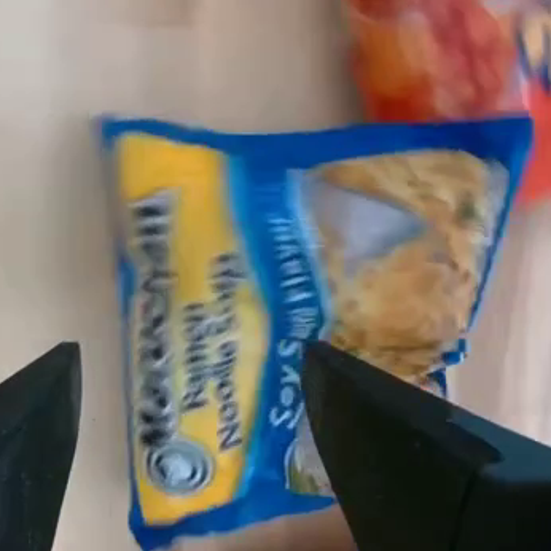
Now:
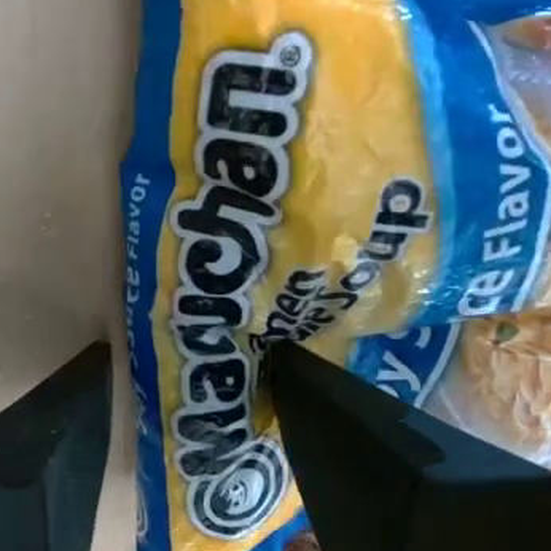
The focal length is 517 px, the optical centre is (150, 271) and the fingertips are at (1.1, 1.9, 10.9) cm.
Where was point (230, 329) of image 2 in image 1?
[162, 347]
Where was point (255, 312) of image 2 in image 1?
[173, 335]
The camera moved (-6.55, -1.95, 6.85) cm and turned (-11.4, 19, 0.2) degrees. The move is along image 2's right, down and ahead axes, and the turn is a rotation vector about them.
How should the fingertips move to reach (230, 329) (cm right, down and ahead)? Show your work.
Match in image 1: (162, 347)
Lens distortion: small
Without the rotation = (162, 347) rotated by (11.4, -19, -0.2) degrees = (-14, 244)
Disparity in x = -14 - 230 = -244 px
Pixels from centre = -14 - 150 = -164 px
Depth = (focal length · move right - pixels from centre · move ahead) / disparity = (517 · (-6.55) - (-164) · 6.85) / (-244) = (-3386.35 - (-1123.4)) / (-244) = -2262.95 / (-244) = 9.3 cm
Right of the camera = (x - centre x) · depth / focal length = (230 - 150) · 9.3 / 517 = 1.4 cm
Down from the camera = (y - centre y) · depth / focal length = (329 - 271) · 9.3 / 517 = 1.0 cm
From the fingertips = (right, down, depth) - fingertips = (1.4, 1.0, 9.3) - (1.1, 1.9, 10.9) = (0.3, -0.9, -1.6) cm
Is that point where the fingertips would close? maybe
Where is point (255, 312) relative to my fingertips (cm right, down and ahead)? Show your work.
Match in image 1: (173, 335)
Lens distortion: small
Without the rotation = (173, 335) rotated by (11.4, -19, -0.2) degrees = (-3, 231)
Disparity in x = -3 - 255 = -258 px
Pixels from centre = -3 - 150 = -153 px
Depth = (focal length · move right - pixels from centre · move ahead) / disparity = (517 · (-6.55) - (-153) · 6.85) / (-258) = (-3386.35 - (-1048.05)) / (-258) = -2338.3 / (-258) = 9.1 cm
Right of the camera = (x - centre x) · depth / focal length = (255 - 150) · 9.1 / 517 = 1.8 cm
Down from the camera = (y - centre y) · depth / focal length = (312 - 271) · 9.1 / 517 = 0.7 cm
From the fingertips = (right, down, depth) - fingertips = (1.8, 0.7, 9.1) - (1.1, 1.9, 10.9) = (0.7, -1.2, -1.8) cm
Is that point where the fingertips would close? maybe
